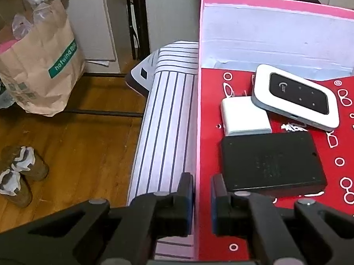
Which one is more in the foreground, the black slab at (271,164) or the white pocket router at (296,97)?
black slab

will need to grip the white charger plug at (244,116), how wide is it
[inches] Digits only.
1.8

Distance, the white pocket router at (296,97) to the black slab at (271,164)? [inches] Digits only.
3.4

